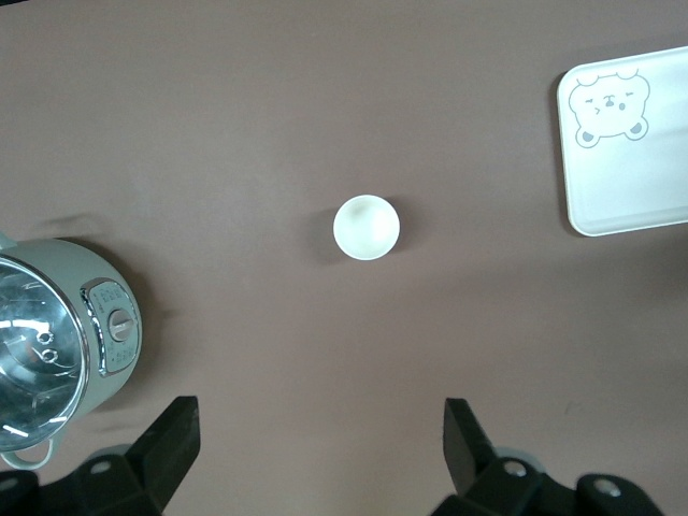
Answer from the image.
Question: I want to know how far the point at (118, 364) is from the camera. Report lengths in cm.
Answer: 52.5 cm

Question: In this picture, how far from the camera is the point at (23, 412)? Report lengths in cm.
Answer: 53.1 cm

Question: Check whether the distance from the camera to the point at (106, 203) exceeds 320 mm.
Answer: yep

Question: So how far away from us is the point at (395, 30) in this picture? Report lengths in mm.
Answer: 540 mm

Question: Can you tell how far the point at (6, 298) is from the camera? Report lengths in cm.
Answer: 52.6 cm

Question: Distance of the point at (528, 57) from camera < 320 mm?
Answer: nope

